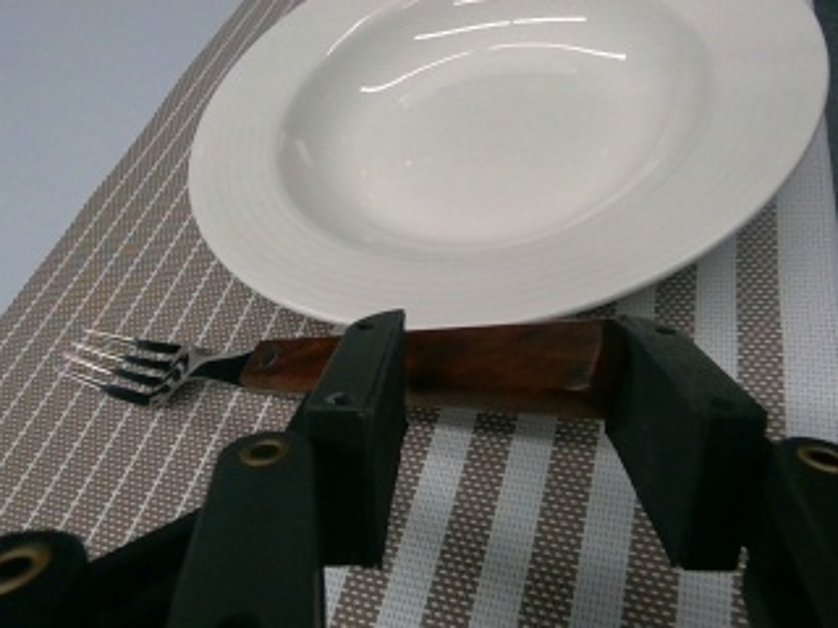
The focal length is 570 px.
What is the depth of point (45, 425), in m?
0.198
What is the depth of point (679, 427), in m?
0.075
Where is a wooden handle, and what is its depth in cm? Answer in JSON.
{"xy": [540, 367], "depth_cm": 9.6}
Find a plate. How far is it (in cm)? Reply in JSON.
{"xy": [475, 160], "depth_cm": 21.5}
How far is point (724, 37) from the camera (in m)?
0.186
